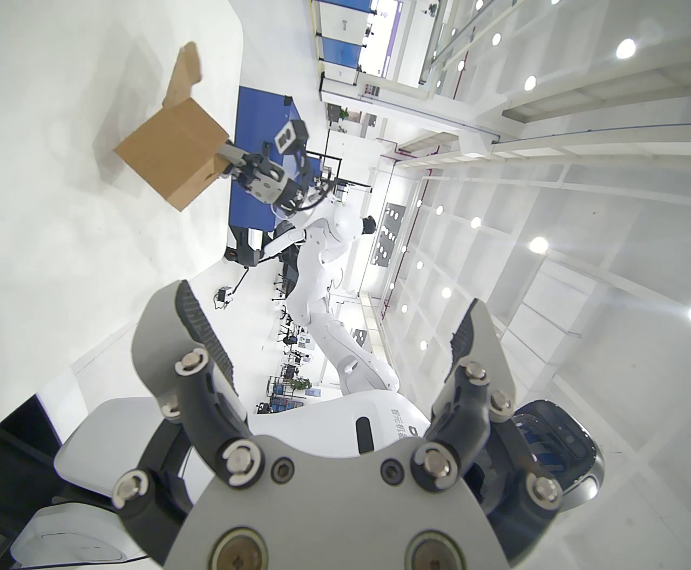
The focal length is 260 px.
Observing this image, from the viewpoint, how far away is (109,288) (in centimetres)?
35.7

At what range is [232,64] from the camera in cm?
57.8

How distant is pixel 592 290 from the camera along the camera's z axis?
3.546 meters

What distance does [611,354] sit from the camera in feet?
10.594

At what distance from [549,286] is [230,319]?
496.5 centimetres

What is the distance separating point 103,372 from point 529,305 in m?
5.581

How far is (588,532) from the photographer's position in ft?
8.996

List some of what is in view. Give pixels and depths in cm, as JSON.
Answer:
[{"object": "carton", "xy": [173, 151], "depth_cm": 32.9}]

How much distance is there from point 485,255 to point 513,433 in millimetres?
6160

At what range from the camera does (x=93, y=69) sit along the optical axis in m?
0.255

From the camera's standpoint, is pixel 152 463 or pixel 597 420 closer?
pixel 152 463

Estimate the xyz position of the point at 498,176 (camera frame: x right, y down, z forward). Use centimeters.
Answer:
(353.3, -252.9, 549.8)

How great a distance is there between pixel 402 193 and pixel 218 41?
762.9cm

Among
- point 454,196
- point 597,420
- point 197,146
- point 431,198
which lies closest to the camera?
point 197,146

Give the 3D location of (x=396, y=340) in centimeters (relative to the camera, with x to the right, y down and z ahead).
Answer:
(176.1, 143.4, 756.5)

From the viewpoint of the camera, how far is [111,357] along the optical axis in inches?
53.30

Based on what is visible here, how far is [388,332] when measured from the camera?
782.5cm

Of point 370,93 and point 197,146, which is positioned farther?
point 370,93
